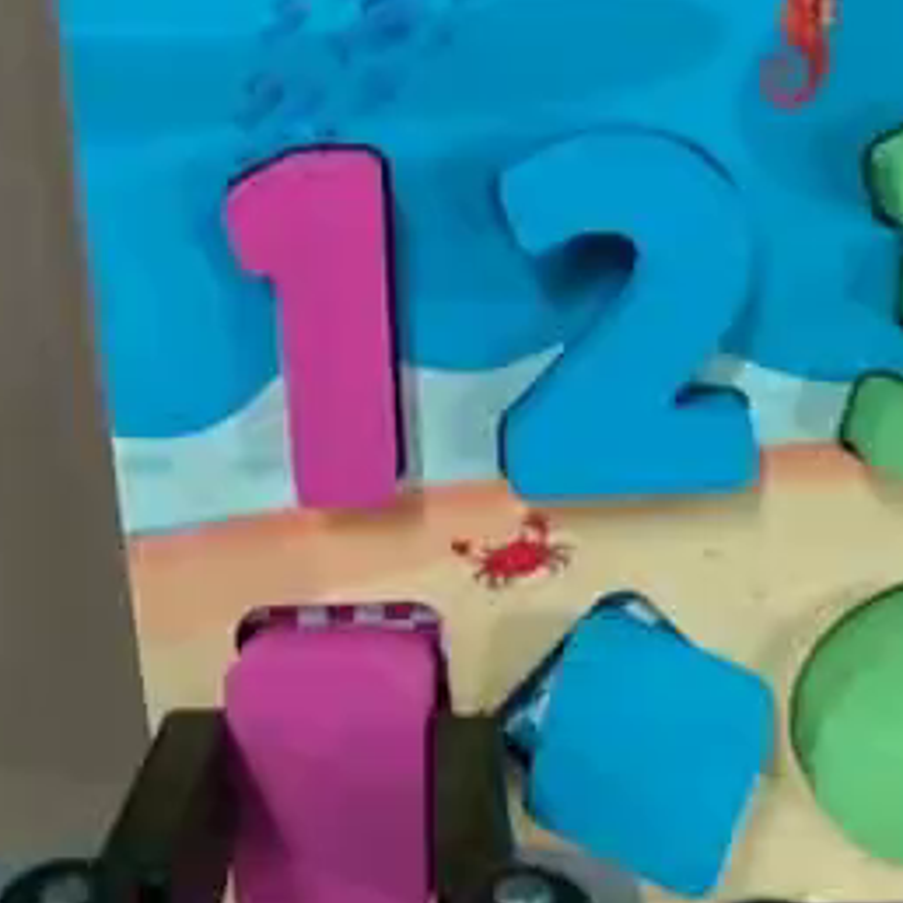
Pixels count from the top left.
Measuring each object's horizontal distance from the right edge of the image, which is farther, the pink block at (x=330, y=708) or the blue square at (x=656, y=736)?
the pink block
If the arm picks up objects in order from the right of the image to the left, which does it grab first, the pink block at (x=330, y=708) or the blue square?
the blue square
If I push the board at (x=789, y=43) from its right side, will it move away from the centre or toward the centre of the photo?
toward the centre
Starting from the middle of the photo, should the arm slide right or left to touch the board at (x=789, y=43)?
right
